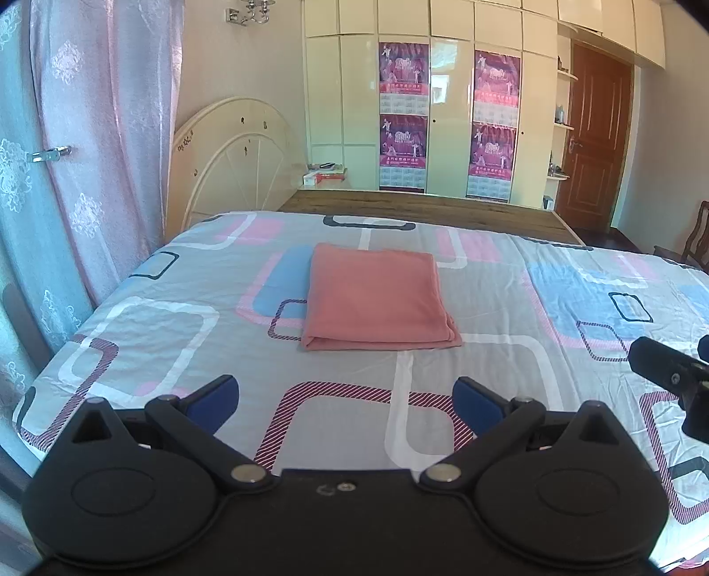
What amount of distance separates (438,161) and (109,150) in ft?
8.293

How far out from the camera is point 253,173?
5.375 feet

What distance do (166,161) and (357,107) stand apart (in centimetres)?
213.7

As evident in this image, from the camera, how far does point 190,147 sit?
1.079 meters

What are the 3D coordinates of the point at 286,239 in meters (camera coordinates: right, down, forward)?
(-0.156, -0.148, 0.810)

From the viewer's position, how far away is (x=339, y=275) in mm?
593

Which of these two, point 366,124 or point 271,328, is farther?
point 366,124

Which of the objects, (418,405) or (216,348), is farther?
(216,348)

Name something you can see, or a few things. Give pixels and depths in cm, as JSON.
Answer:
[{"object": "wardrobe", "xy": [448, 111], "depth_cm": 227.1}, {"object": "brown door", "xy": [594, 138], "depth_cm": 240.3}, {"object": "patterned bedsheet", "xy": [133, 337], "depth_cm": 50.4}, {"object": "pink cloth", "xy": [377, 299], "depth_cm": 55.6}, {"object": "pink curtain", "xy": [107, 133], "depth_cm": 49.4}, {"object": "cream headboard", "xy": [235, 155], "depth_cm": 142.0}]

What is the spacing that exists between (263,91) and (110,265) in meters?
1.589

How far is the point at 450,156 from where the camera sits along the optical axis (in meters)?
2.483

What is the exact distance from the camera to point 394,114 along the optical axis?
2.372 metres

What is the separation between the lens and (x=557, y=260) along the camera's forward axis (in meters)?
0.724

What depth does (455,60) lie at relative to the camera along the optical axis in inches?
78.80

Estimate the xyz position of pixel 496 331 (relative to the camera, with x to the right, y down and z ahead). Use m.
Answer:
(0.256, 0.056, 0.522)

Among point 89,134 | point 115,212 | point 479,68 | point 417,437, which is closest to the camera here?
point 417,437

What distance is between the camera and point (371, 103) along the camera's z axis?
234.9 centimetres

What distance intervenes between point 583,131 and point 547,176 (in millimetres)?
901
